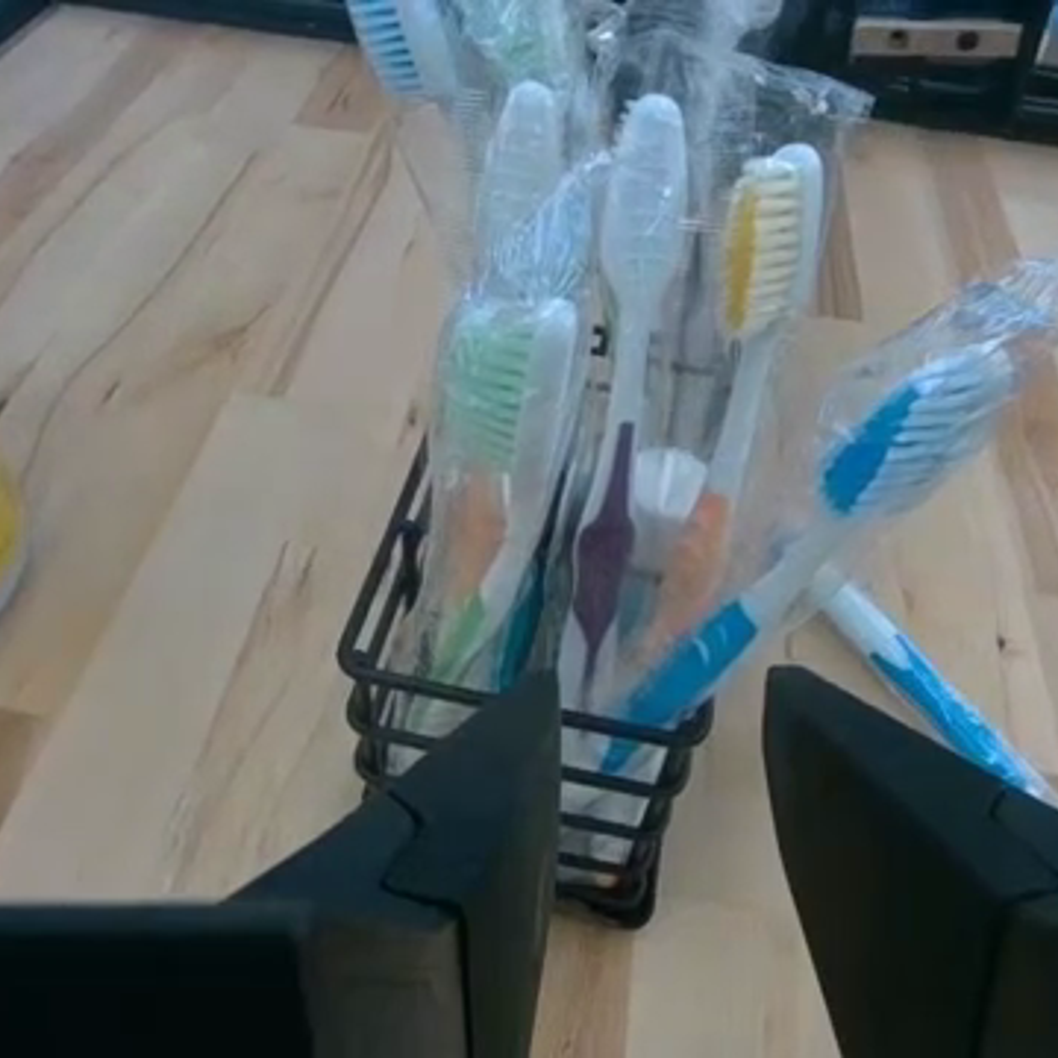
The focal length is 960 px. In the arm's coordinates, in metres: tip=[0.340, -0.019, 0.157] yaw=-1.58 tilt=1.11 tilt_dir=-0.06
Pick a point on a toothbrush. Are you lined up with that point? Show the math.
Toothbrush: pixel (642, 239)
Spot straight below the gripper: below the picture
Offset right in the picture ≈ -0.003 m
Offset up in the picture ≈ 0.080 m
Picture right, in the arm's axes = (cos(yaw), sin(yaw)) = (cos(-1.58), sin(-1.58)) = (-0.009, -1.000)
Picture up, in the arm's axes = (-sin(yaw), cos(yaw)) = (1.000, -0.009)
Move = offset right × picture right + offset up × picture up = -0.003 × (-0.009, -1.000) + 0.080 × (1.000, -0.009) = (0.080, 0.002) m
Target = tip + move = (0.340, -0.019) + (0.080, 0.002) = (0.420, -0.017) m
Length of the move = √(0.080² + 0.002²) = 0.080 m
Lined up (within 0.02 m)? 0.080 ≥ 0.02, so no
